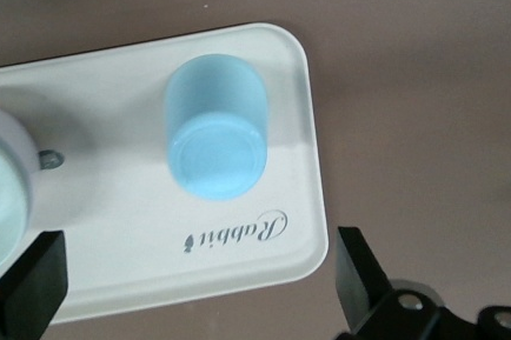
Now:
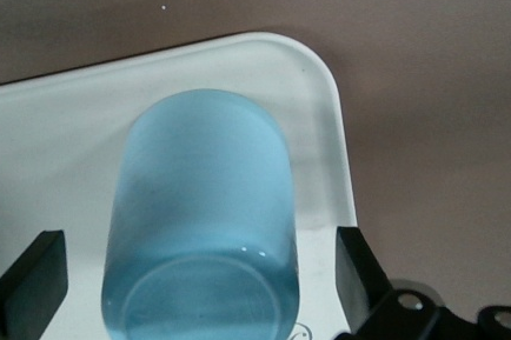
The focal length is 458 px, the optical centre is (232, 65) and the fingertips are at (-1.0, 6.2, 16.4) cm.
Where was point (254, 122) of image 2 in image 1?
[249, 73]
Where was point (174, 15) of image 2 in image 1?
[206, 10]
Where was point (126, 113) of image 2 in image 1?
[171, 68]
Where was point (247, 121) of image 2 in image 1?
[245, 72]
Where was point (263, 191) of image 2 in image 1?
[252, 103]
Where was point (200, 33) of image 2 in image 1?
[223, 21]
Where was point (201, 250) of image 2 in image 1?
[217, 124]
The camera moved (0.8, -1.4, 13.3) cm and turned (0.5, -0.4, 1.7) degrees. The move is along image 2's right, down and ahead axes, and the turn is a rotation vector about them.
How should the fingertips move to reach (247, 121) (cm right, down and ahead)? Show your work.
Match in image 1: (245, 72)
Lens distortion: small
Without the rotation = (245, 72) rotated by (-0.5, 0.4, -1.7) degrees = (248, 76)
Parallax in y = 76 - 121 = -45 px
Pixels from centre = 76 - 65 = 11 px
Depth = (focal length · move down - pixels from centre · move ahead) / parallax = (458 · (-1.4) - 11 · 13.3) / (-45) = (-641.2 - 146.3) / (-45) = -787.5 / (-45) = 17.5 cm
Right of the camera = (x - centre x) · depth / focal length = (247 - 232) · 17.5 / 458 = 0.6 cm
Down from the camera = (y - centre y) · depth / focal length = (121 - 65) · 17.5 / 458 = 2.1 cm
Offset = (right, down, depth) - fingertips = (0.6, 2.1, 17.5) - (-1.0, 6.2, 16.4) = (1.6, -4.1, 1.1) cm
Is that point where the fingertips would close? no
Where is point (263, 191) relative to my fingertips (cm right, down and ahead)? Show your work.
Match in image 1: (252, 103)
Lens distortion: small
Without the rotation = (252, 103) rotated by (-0.5, 0.4, -1.7) degrees = (256, 106)
Parallax in y = 106 - 191 = -85 px
Pixels from centre = 106 - 65 = 41 px
Depth = (focal length · move down - pixels from centre · move ahead) / parallax = (458 · (-1.4) - 41 · 13.3) / (-85) = (-641.2 - 545.3) / (-85) = -1186.5 / (-85) = 14.0 cm
Right of the camera = (x - centre x) · depth / focal length = (263 - 232) · 14.0 / 458 = 0.9 cm
Down from the camera = (y - centre y) · depth / focal length = (191 - 65) · 14.0 / 458 = 3.9 cm
Offset = (right, down, depth) - fingertips = (0.9, 3.9, 14.0) - (-1.0, 6.2, 16.4) = (1.9, -2.3, -2.4) cm
Is that point where the fingertips would close? no
